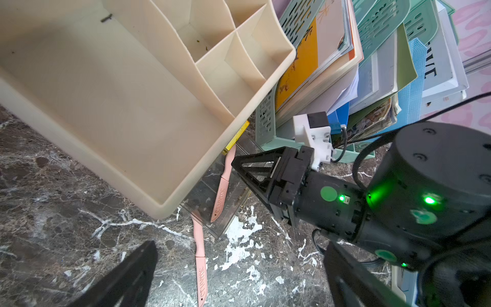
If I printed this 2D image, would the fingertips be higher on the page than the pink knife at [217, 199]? no
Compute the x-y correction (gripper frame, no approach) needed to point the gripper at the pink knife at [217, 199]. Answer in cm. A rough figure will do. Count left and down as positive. [+5, +16]
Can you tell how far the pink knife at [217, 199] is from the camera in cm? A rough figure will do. 37
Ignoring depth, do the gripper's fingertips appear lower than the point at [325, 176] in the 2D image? yes
